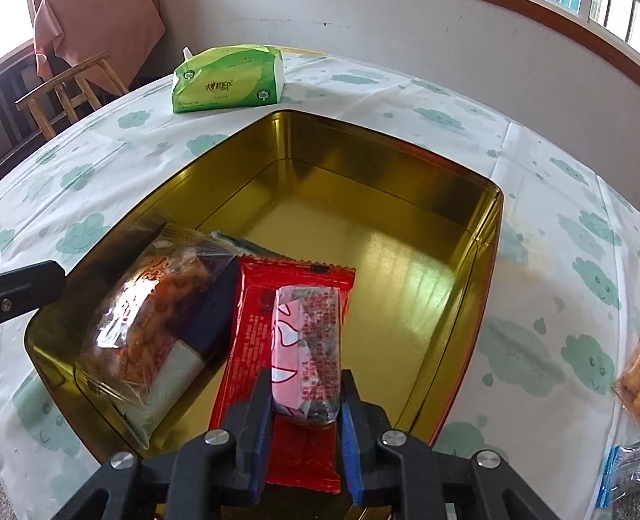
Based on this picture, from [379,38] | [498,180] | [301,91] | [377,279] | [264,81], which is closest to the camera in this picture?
[377,279]

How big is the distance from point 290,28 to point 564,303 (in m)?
1.503

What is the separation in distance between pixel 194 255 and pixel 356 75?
43.5 centimetres

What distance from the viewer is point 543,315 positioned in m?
0.176

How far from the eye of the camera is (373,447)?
0.225ft

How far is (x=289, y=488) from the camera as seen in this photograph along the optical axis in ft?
0.369

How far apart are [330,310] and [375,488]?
6.6cm

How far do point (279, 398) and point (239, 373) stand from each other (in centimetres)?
3.5

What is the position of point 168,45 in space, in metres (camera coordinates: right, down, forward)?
(-1.012, -1.544, 1.629)

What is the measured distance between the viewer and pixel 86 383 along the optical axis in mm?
114

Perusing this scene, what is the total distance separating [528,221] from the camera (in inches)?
9.35

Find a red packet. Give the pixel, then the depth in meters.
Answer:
(289,431), 0.112 meters

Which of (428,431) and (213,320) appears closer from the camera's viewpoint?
(428,431)

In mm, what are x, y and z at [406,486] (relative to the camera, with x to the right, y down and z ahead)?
(20, 49, 55)

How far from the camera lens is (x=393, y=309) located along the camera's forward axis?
0.177 metres

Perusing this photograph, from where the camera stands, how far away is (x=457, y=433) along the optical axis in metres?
0.130

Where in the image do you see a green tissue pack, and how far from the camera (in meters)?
(228, 79), 0.313 meters

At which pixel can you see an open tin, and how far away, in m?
[417,156], 0.199 m

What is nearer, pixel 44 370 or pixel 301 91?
pixel 44 370

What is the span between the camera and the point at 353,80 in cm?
41.9

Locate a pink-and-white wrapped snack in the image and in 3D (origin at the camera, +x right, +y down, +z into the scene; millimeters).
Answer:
[307,350], at (-4, 31, 105)
